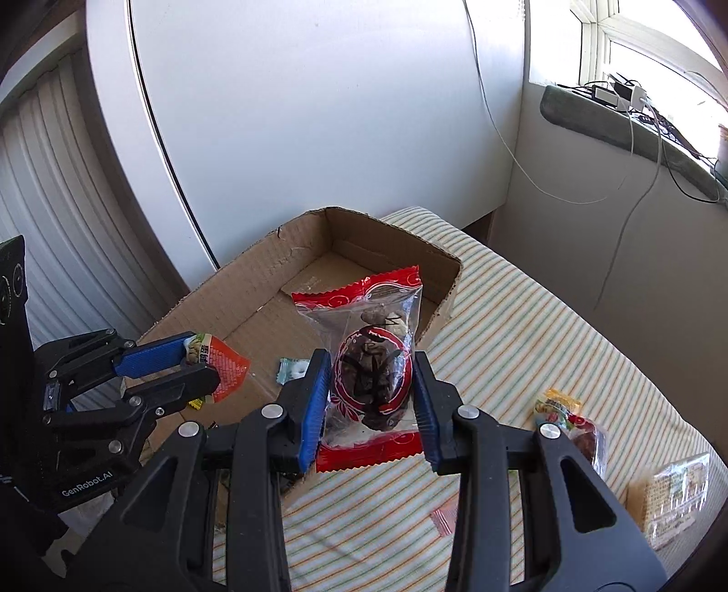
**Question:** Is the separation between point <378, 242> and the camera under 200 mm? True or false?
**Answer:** false

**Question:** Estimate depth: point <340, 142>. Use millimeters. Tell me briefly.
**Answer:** Point <340, 142> appears at a camera distance of 285 mm.

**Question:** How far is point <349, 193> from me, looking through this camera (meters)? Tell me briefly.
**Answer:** The depth of point <349, 193> is 0.336 m.

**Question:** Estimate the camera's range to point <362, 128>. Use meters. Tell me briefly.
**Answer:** From the viewpoint of this photo, point <362, 128> is 0.289 m away.

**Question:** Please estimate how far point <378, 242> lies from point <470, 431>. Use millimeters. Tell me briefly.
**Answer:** The 3D distance between point <378, 242> and point <470, 431> comes to 219 mm.

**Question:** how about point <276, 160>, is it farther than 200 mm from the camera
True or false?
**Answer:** true

